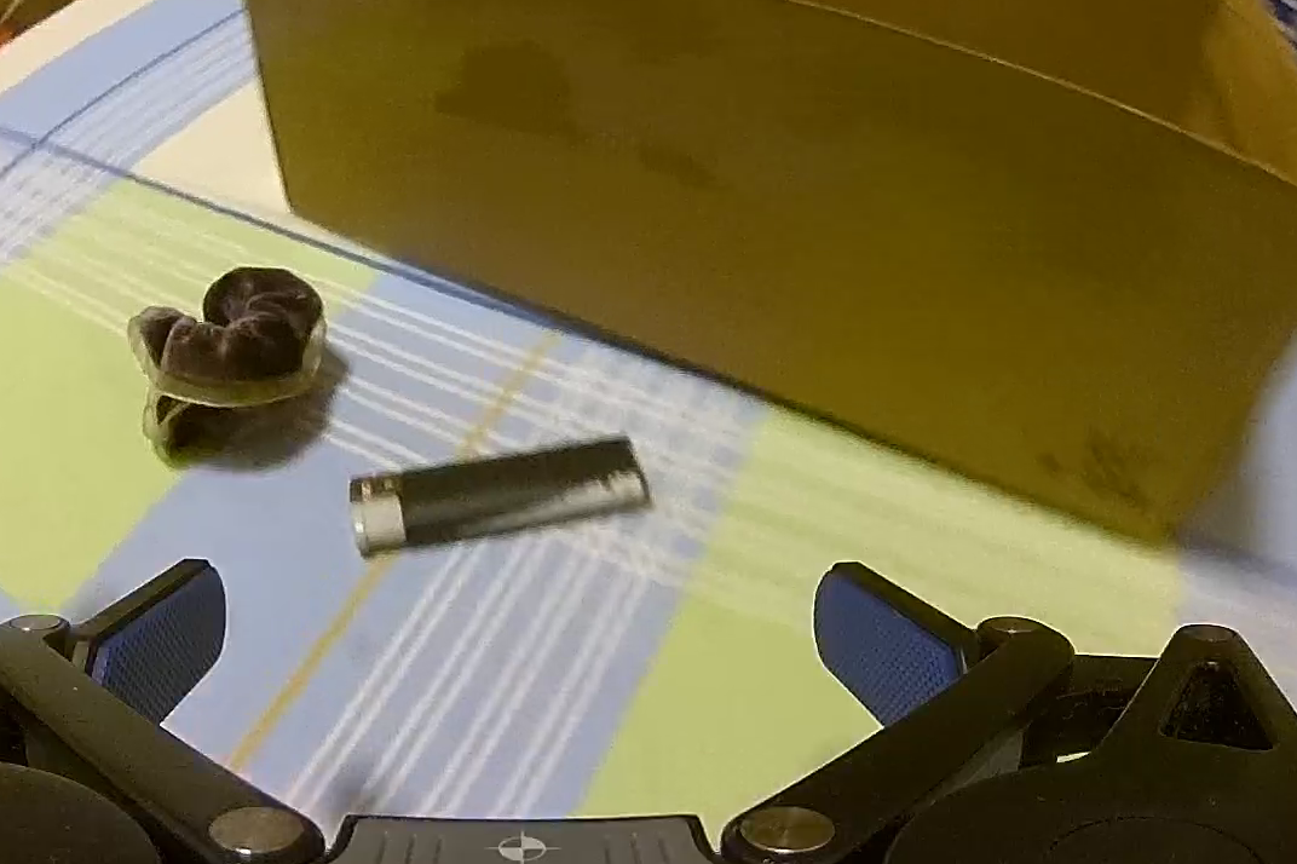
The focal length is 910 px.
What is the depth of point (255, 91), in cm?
42.3
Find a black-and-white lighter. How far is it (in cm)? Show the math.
Pixel: (465, 500)
Endpoints: (352, 517), (641, 471)
Size in the image = sqrt((641 - 352)^2 + (517 - 471)^2) = 293 px
True size ≈ 8.0 cm
Depth = focal length * true size / size in the image = 910 * 8.0 / 293 = 24.8 cm
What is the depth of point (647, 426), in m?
0.27
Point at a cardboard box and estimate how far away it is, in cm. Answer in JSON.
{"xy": [949, 156], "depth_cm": 19.0}
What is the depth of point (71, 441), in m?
0.27
